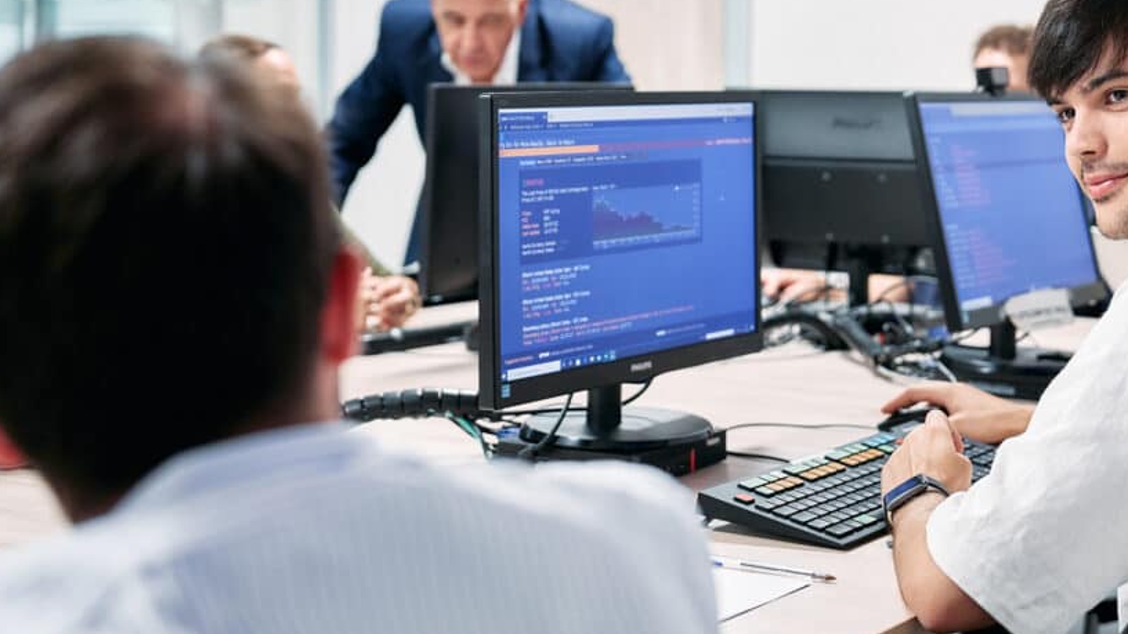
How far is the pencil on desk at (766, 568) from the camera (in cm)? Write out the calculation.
Opposite edges: (712, 560), (836, 579)
Physical size ≈ 12.0 cm
Size in pixels = √((836 - 712)² + (579 - 560)²) = 125 px
Focal length ≈ 1650 px
Distance = focal length · physical size / size in pixels = 1650 · 12.0 / 125 = 158.4 cm
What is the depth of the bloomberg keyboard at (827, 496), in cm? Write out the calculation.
Opposite edges: (744, 529), (994, 447)
Physical size ≈ 27.6 cm
Size in pixels = √((994 - 744)² + (529 - 447)²) = 263 px
Distance = focal length · physical size / size in pixels = 1650 · 27.6 / 263 = 173.2 cm
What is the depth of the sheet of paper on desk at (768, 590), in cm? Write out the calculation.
Opposite edges: (716, 595), (812, 582)
Physical size ≈ 8.8 cm
Size in pixels = √((812 - 716)² + (595 - 582)²) = 97 px
Distance = focal length · physical size / size in pixels = 1650 · 8.8 / 97 = 149.7 cm
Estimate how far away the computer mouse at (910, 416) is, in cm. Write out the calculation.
Opposite edges: (879, 431), (934, 404)
Physical size ≈ 8.1 cm
Size in pixels = √((934 - 879)² + (431 - 404)²) = 61 px
Distance = focal length · physical size / size in pixels = 1650 · 8.1 / 61 = 219.1 cm
